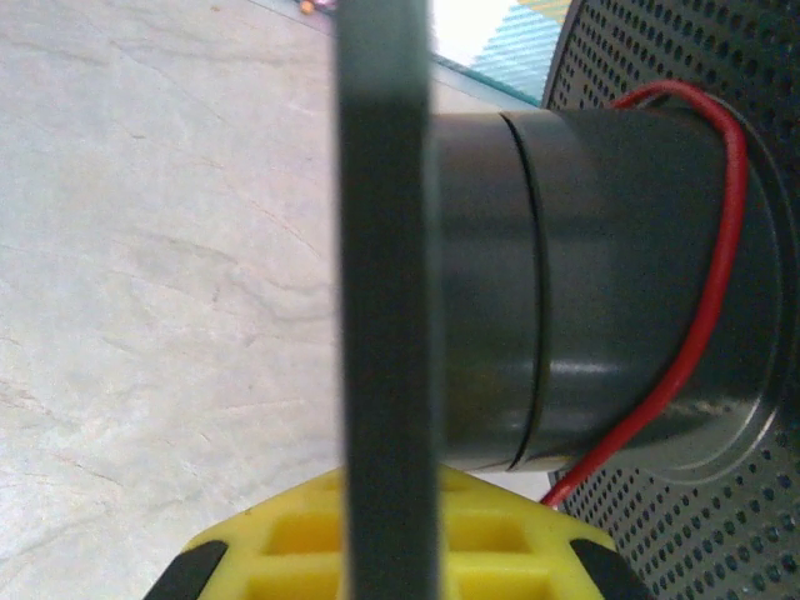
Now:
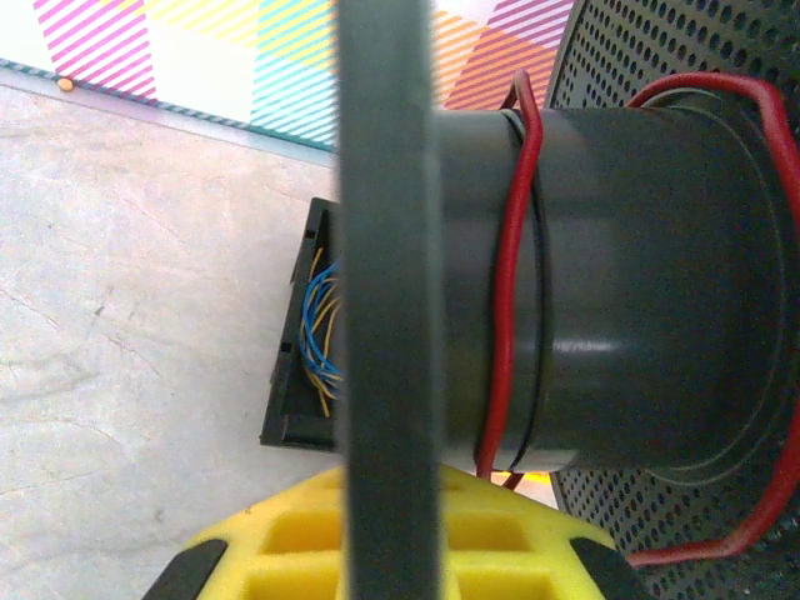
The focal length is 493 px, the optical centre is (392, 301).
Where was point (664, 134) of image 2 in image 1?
moved
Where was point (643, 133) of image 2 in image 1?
moved
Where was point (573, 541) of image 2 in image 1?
on the gripper
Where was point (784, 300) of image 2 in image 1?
moved
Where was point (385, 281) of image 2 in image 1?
moved
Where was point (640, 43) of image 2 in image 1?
moved
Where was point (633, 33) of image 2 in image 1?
moved
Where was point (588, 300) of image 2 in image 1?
moved
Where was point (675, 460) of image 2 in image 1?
on the gripper
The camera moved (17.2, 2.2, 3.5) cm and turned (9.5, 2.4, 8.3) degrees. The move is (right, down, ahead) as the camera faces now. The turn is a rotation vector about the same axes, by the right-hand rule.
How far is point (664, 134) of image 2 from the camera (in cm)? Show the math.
In image 1: it moved, so can't triangulate
Depth ≈ 9.1 cm
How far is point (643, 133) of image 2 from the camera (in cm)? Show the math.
In image 1: it moved, so can't triangulate
Depth ≈ 9.0 cm
